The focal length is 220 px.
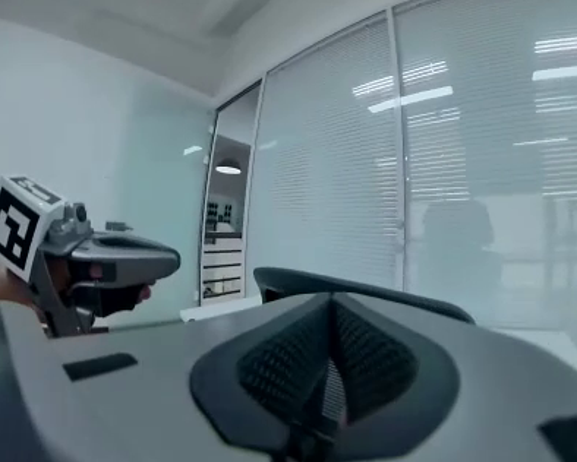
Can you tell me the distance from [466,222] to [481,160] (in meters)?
0.23

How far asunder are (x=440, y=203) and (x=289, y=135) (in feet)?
3.09

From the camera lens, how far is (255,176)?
149.3cm

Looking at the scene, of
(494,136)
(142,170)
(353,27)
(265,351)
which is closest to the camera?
(265,351)

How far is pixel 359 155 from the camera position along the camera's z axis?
91.6 cm

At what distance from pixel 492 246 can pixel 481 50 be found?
30.25 inches

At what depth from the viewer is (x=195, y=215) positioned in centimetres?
208.7

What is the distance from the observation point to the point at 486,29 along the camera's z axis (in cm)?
42.7

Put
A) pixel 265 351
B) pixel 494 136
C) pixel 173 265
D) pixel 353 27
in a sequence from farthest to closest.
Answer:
pixel 353 27, pixel 494 136, pixel 173 265, pixel 265 351

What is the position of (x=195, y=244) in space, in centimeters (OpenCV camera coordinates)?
(-89.8, 14.9, 212.5)

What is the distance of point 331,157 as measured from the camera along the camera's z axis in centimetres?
102.9

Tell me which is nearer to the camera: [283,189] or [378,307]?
[378,307]

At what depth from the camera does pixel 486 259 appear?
1.832 feet

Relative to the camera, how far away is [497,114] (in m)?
0.48

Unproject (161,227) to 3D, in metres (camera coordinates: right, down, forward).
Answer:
(-1.133, -0.004, 1.901)

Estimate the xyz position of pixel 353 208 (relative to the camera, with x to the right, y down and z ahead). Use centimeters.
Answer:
(28.7, -9.6, 94.1)

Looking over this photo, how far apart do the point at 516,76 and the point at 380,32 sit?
726 mm

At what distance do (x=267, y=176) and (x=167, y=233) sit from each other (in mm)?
1166

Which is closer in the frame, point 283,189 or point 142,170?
point 283,189

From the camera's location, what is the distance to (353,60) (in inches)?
36.14

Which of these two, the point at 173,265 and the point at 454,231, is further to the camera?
the point at 454,231

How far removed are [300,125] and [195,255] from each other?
1606 mm

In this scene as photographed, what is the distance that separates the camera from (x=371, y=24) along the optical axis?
2.686ft
